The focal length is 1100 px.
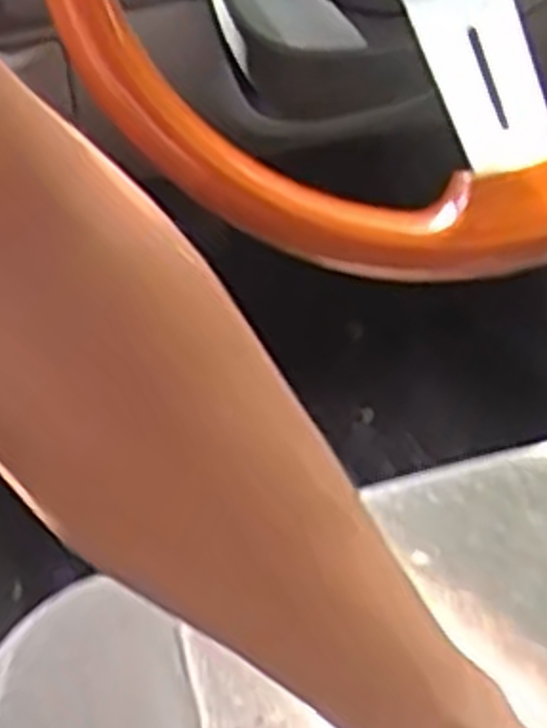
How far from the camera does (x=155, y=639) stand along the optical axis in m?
0.568

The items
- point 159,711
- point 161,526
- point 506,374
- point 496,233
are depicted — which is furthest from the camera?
point 506,374

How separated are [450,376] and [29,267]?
800 mm

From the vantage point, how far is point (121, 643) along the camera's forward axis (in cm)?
56.3

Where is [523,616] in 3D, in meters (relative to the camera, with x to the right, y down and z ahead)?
(0.124, 0.123, 0.571)

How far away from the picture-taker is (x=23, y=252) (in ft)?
0.911

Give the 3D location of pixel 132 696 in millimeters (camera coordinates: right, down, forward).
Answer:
(-66, 154, 547)

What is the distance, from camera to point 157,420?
30.3cm

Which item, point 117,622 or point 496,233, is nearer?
point 496,233

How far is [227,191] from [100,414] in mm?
153

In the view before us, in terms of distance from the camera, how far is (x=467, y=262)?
1.487 ft

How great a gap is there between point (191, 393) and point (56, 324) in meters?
0.041

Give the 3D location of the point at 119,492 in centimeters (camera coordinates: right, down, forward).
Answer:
(-4.3, 3.5, 31.3)

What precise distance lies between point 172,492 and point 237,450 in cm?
2.1

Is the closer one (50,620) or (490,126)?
(490,126)

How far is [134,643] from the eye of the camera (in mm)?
565

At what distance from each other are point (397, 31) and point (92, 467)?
0.929 ft

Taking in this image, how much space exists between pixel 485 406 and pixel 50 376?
30.56 inches

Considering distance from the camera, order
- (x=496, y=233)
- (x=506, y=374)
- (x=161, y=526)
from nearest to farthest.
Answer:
(x=161, y=526) < (x=496, y=233) < (x=506, y=374)

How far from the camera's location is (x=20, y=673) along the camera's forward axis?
1.808 feet

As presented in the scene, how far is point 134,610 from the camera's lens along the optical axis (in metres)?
0.577

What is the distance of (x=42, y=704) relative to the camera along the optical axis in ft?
1.770
